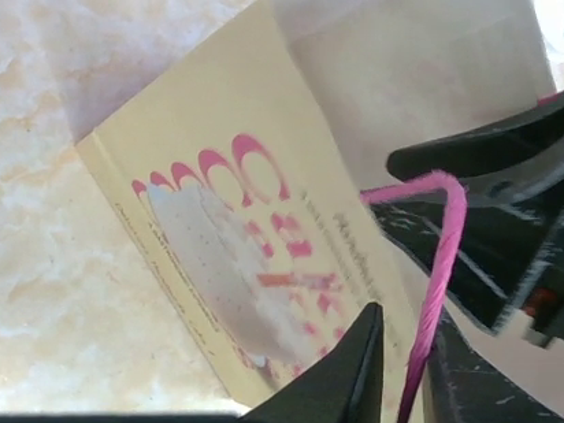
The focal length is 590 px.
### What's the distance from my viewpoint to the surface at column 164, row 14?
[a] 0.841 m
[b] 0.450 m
b

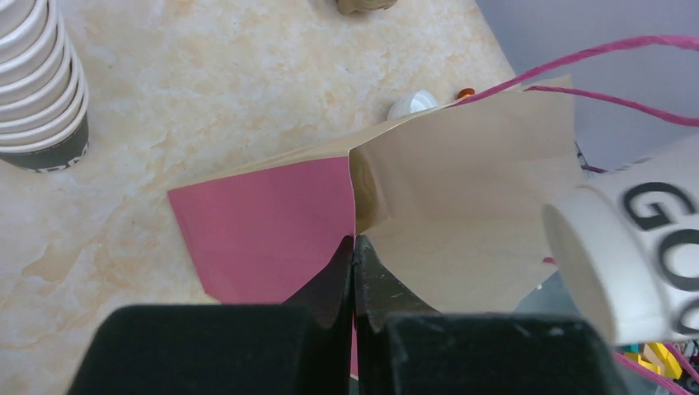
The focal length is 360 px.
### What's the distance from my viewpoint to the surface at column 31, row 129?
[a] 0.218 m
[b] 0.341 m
a

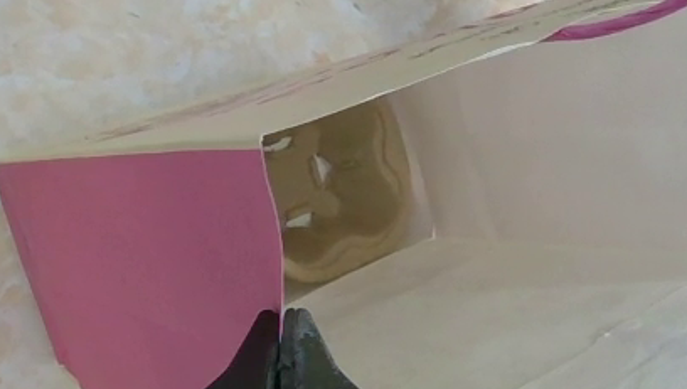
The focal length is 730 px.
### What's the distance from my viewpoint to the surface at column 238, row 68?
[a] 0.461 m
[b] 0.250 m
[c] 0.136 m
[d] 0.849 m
a

